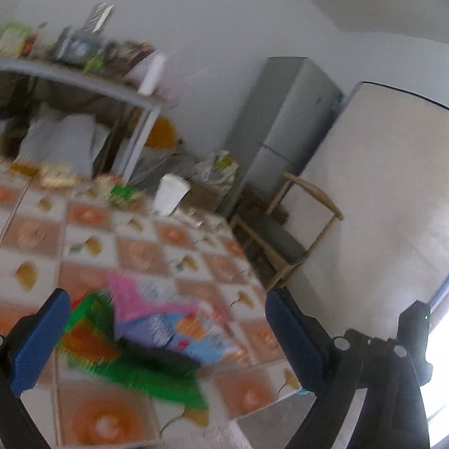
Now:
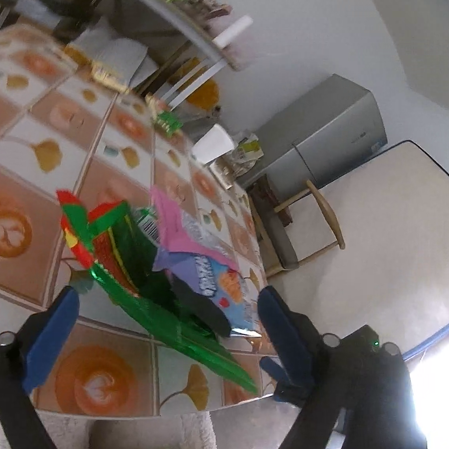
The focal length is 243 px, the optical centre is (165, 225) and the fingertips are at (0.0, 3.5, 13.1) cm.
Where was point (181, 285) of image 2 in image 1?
[138, 346]
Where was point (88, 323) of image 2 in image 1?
[86, 386]
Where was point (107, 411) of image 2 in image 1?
[117, 440]
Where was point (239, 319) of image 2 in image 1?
[207, 351]
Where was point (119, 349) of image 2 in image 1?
[115, 398]
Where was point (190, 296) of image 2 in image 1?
[147, 349]
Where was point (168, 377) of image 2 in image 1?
[163, 409]
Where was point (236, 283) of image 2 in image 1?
[196, 323]
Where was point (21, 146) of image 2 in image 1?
[5, 278]
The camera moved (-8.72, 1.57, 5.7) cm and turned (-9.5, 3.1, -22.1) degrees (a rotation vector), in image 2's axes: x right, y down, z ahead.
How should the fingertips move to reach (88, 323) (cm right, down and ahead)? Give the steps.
In image 1: (86, 386)
Lens distortion: too large to triangulate
Depth by eye ≈ 16.7 cm
Right of the camera ≈ -5.8 cm
Down from the camera ≈ 7.4 cm
From the fingertips = (right, down, depth) − fingertips = (-5.8, 7.4, 16.7) − (0.0, 3.5, 13.1) = (-5.8, 3.9, 3.6) cm
Would closing now pinch that exact spot? no
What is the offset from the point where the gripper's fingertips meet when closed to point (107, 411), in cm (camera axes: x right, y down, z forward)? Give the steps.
In image 1: (117, 440)
Lens distortion: too large to triangulate
Depth by eye ≈ 13.2 cm
Right of the camera ≈ -4.2 cm
Down from the camera ≈ 13.2 cm
From the fingertips = (right, down, depth) − fingertips = (-4.2, 13.2, 13.2) − (0.0, 3.5, 13.1) = (-4.2, 9.7, 0.1) cm
Would closing now pinch that exact spot? no
